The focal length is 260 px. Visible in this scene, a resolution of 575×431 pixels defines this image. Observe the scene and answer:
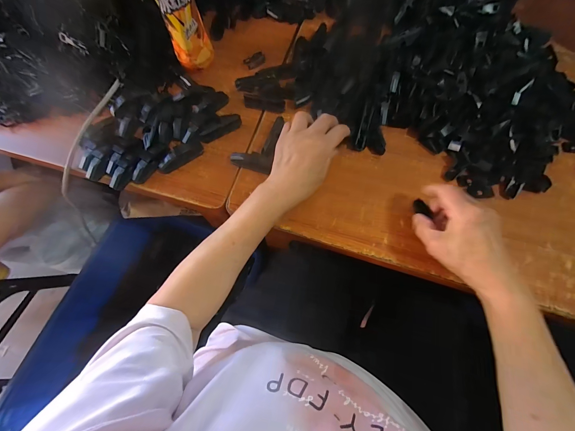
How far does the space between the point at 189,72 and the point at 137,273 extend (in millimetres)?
613

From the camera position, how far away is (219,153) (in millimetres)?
437

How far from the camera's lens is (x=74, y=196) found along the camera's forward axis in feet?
2.668

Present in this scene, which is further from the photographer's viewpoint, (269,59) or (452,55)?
(269,59)

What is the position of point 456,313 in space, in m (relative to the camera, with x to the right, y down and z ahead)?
(0.274, 0.159, 0.430)

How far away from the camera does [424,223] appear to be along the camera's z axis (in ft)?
1.129

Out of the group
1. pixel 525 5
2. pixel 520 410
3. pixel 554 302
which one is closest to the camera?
pixel 520 410

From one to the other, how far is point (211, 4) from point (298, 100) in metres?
0.311

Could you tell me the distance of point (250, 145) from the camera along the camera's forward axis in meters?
0.438

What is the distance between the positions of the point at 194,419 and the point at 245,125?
0.406 meters

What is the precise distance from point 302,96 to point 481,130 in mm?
287

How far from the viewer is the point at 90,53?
0.462 meters

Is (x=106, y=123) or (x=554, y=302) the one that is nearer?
(x=554, y=302)

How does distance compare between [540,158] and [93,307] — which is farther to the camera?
[93,307]

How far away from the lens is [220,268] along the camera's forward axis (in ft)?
1.083

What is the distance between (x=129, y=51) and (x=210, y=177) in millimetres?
280

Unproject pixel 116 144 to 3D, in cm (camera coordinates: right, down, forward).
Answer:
(-27.9, -11.6, 42.7)

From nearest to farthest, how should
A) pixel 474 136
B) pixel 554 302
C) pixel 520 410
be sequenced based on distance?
1. pixel 520 410
2. pixel 554 302
3. pixel 474 136

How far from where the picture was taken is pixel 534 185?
16.16 inches

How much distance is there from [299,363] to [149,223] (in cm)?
68.3

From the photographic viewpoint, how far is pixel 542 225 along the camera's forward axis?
39.4cm

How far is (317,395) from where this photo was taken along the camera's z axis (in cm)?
25.0

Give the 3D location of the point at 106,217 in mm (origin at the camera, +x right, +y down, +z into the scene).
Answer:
(-632, 7, 915)
